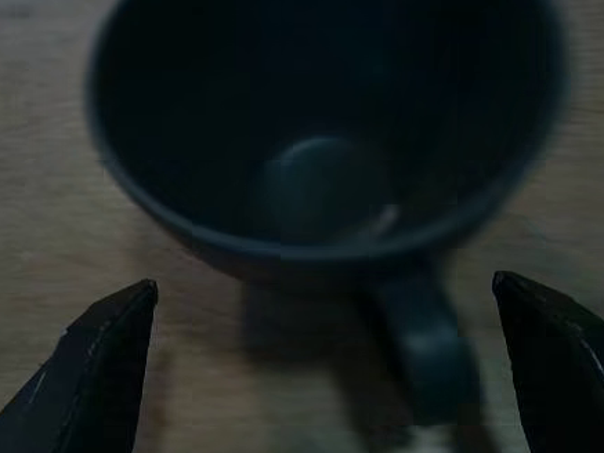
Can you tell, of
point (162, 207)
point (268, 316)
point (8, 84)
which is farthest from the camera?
point (8, 84)

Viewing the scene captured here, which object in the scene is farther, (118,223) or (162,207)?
(118,223)

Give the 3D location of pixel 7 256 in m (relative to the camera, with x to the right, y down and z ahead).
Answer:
(-0.092, 0.009, 0.173)

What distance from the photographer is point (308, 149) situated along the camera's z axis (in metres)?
0.164

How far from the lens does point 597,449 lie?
73 millimetres

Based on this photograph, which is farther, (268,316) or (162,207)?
(268,316)

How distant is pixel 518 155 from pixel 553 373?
0.111ft

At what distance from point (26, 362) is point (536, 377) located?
133mm

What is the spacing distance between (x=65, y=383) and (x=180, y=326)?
3.25 inches

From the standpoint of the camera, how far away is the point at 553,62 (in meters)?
0.093

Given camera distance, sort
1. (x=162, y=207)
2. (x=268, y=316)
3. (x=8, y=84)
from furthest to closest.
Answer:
(x=8, y=84) > (x=268, y=316) > (x=162, y=207)

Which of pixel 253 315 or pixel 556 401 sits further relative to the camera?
pixel 253 315

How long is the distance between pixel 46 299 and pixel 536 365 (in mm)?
136

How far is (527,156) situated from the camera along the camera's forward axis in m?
0.085

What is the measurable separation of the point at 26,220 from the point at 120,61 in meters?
0.096

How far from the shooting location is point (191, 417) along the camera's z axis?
14.1 cm

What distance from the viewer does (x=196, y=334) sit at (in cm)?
15.2

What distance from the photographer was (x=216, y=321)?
0.503ft

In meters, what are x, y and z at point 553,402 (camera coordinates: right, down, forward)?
(0.038, 0.026, 0.085)

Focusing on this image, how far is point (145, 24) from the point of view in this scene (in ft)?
0.377

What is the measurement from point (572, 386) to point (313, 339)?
0.078 m

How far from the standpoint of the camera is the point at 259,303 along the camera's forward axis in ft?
0.510

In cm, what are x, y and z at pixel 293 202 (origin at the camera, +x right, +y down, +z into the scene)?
(-0.2, -0.7, 15.5)
